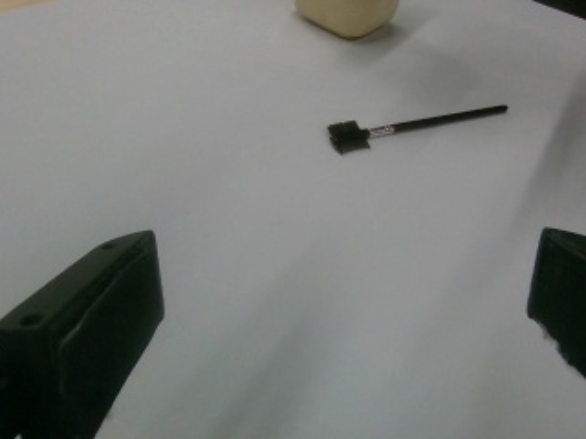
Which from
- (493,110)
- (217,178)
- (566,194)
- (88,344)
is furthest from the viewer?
(493,110)

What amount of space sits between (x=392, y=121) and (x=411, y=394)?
19.4 centimetres

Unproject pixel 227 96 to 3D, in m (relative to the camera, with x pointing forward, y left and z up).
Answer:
(0.290, 0.047, 0.090)

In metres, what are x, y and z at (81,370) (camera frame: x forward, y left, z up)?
(0.063, 0.033, -0.024)

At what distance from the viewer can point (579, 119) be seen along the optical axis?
0.325 m

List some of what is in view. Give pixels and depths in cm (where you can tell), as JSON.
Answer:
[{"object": "cream square cup", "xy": [345, 15]}, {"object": "small flat-headed black brush", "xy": [412, 125], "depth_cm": 28.7}]

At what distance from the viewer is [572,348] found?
7.6cm

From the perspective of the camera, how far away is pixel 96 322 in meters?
0.067

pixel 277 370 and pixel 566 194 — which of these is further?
pixel 566 194

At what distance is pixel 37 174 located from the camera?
0.736ft

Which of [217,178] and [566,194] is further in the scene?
[566,194]

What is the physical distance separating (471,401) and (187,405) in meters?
0.121

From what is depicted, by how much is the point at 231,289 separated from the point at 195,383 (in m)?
0.045

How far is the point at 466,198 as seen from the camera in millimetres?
250

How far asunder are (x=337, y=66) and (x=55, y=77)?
211mm

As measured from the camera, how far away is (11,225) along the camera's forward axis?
0.202 meters

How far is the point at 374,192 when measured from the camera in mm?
244

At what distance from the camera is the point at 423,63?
35.4 centimetres
